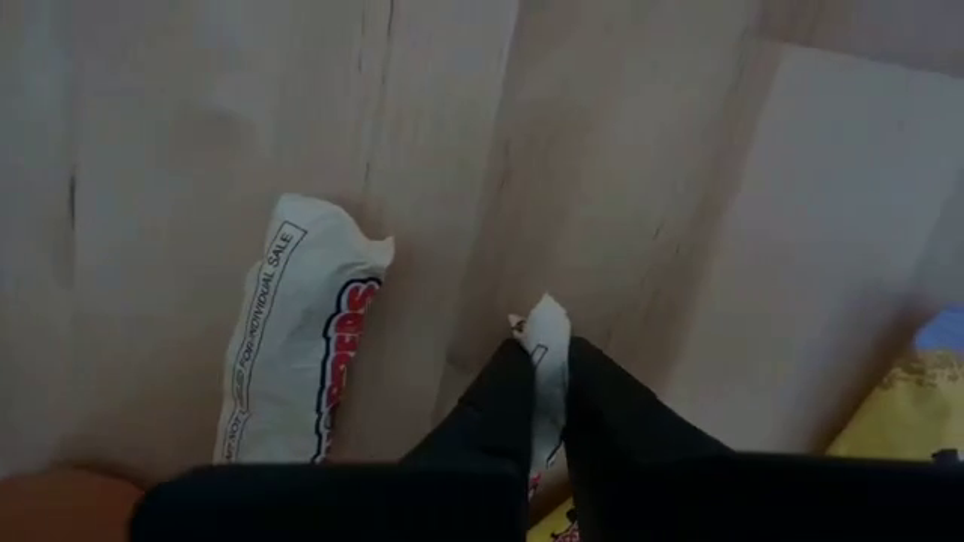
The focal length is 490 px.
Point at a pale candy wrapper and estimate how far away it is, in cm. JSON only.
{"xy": [312, 283], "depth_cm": 9.4}
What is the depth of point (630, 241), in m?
0.101
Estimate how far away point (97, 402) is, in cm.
11.9
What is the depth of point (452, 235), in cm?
10.4
